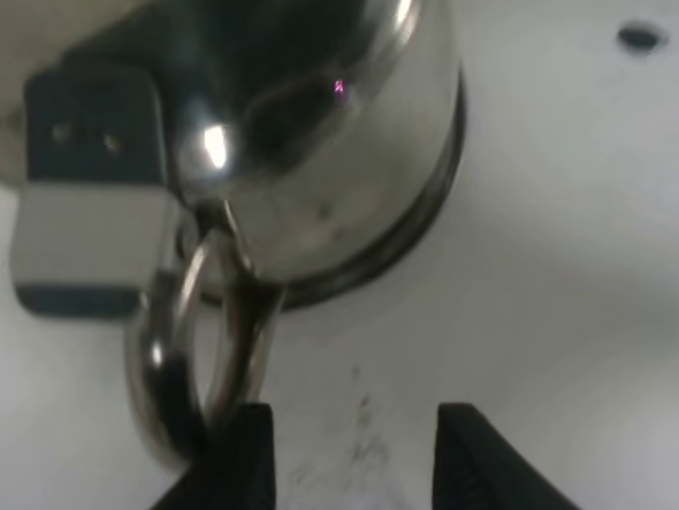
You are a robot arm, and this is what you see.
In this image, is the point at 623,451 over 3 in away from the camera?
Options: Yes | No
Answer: Yes
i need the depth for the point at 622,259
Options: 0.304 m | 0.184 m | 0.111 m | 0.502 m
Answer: 0.184 m
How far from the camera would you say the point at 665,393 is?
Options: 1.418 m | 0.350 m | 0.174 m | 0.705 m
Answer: 0.174 m
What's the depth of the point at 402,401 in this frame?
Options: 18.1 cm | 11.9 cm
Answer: 18.1 cm
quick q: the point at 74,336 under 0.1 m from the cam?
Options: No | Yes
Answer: No
